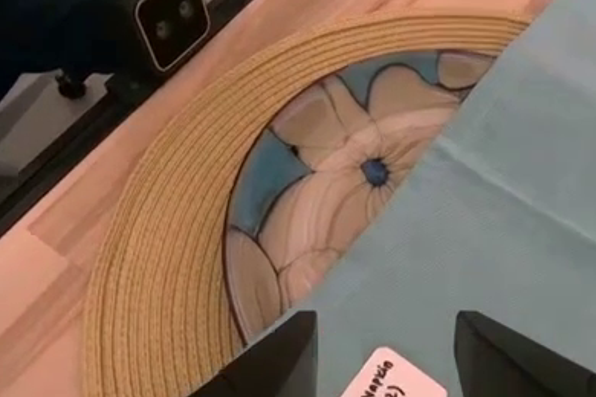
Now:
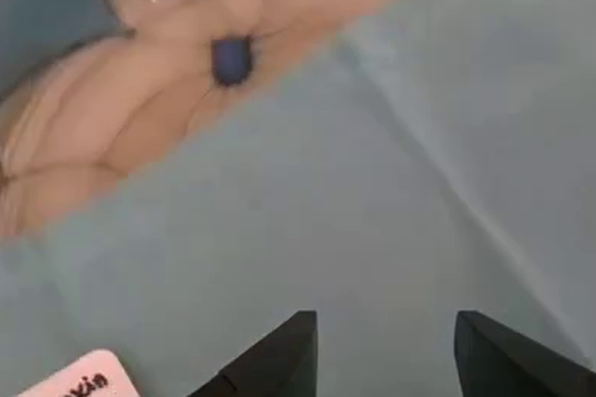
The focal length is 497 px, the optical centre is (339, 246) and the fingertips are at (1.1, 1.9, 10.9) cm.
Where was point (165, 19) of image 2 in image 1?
[330, 160]
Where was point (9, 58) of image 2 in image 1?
[261, 200]
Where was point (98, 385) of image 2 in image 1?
[388, 367]
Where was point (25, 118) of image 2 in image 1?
[276, 232]
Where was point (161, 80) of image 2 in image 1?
[341, 192]
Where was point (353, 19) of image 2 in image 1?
[439, 129]
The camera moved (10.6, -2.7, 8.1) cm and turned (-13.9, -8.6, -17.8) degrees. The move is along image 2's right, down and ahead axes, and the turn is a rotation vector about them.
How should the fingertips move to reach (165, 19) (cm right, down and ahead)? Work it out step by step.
Match in image 1: (330, 160)
Lens distortion: small
With the camera's turn undone = (330, 160) rotated by (13.9, 8.6, 17.8) degrees = (455, 41)
Parallax in x = 455 - 165 = 290 px
Pixels from centre = 455 - 339 = 116 px
Depth = (focal length * move right - pixels from centre * move ahead) / parallax = (497 * 10.6 - 116 * 8.1) / 290 = (5268.2 - 939.6) / 290 = 4328.6 / 290 = 14.9 cm
Right of the camera = (x - centre x) * depth / focal length = (165 - 339) * 14.9 / 497 = -5.2 cm
Down from the camera = (y - centre y) * depth / focal length = (19 - 246) * 14.9 / 497 = -6.8 cm
From the fingertips = (right, down, depth) - fingertips = (-5.2, -6.8, 14.9) - (1.1, 1.9, 10.9) = (-6.3, -8.7, 4.0) cm
Is that point where the fingertips would close? no
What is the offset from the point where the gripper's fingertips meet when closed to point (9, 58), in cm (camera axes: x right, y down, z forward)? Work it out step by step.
Match in image 1: (261, 200)
Lens distortion: small
With the camera's turn undone = (261, 200) rotated by (13.9, 8.6, 17.8) degrees = (371, 64)
Parallax in x = 371 - 9 = 362 px
Pixels from centre = 371 - 339 = 32 px
Depth = (focal length * move right - pixels from centre * move ahead) / parallax = (497 * 10.6 - 32 * 8.1) / 362 = (5268.2 - 259.2) / 362 = 5009 / 362 = 13.8 cm
Right of the camera ≈ -9.3 cm
Down from the camera ≈ -5.3 cm
From the fingertips = (right, down, depth) - fingertips = (-9.3, -5.3, 13.8) - (1.1, 1.9, 10.9) = (-10.4, -7.2, 2.9) cm
Is that point where the fingertips would close? no
